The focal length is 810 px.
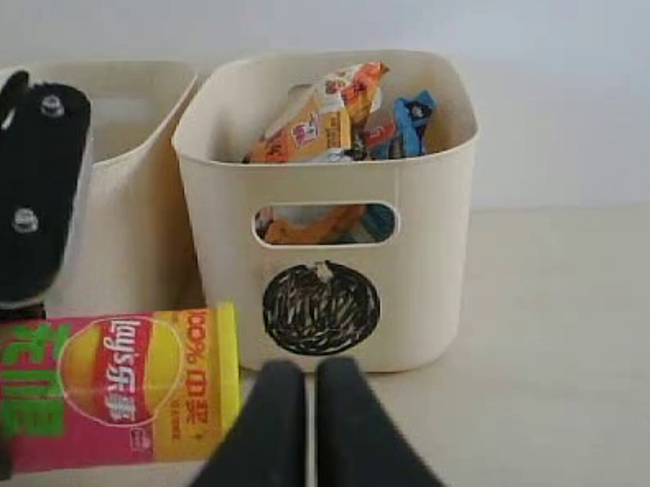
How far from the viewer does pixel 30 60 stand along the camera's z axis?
25.55 inches

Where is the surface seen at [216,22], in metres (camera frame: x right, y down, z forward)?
(-0.085, -0.173, 0.625)

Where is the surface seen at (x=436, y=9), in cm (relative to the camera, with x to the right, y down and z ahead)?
(8.5, -17.8, 60.9)

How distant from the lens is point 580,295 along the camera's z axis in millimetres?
563

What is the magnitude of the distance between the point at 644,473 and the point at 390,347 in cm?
14.6

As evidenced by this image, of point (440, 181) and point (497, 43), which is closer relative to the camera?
point (440, 181)

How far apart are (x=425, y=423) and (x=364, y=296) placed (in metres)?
0.076

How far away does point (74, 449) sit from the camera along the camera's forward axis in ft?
0.743

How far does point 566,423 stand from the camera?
44.9cm

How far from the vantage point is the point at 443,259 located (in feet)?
1.531

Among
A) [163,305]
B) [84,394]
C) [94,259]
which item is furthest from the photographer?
[163,305]

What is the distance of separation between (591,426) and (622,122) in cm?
29.2

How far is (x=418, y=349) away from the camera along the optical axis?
0.488 m

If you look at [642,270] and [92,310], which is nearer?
[92,310]

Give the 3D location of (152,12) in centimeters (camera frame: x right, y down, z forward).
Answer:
(-13.5, -18.1, 62.4)

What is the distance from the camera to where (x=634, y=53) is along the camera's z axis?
24.28 inches

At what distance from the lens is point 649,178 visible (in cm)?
66.5

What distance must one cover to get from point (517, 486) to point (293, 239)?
0.183 meters

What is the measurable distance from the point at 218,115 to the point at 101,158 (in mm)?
136

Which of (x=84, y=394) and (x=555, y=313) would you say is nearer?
(x=84, y=394)

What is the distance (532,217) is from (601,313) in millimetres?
144

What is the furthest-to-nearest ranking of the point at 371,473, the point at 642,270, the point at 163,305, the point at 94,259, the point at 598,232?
the point at 598,232, the point at 642,270, the point at 163,305, the point at 94,259, the point at 371,473

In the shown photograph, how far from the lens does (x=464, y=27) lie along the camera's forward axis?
2.016ft
